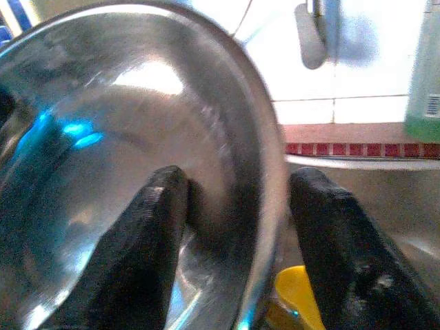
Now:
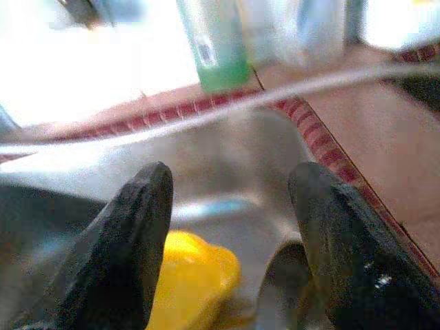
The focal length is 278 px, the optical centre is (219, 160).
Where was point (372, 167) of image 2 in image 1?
out of view
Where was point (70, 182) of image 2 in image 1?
hidden
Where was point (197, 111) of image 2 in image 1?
[403, 158]
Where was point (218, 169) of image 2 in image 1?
[404, 214]
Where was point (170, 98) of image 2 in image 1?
[359, 134]
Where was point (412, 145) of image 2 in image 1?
out of view
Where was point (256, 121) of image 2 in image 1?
out of view
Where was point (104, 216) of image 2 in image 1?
on the gripper
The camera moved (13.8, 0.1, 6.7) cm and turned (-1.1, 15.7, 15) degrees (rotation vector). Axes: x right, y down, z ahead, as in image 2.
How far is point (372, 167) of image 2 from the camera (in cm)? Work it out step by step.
Match in image 1: out of view, so can't triangulate
Estimated depth ≈ 17.4 cm
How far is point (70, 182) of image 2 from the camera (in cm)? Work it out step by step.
Match in image 1: hidden, so can't triangulate
Estimated depth ≈ 33.6 cm
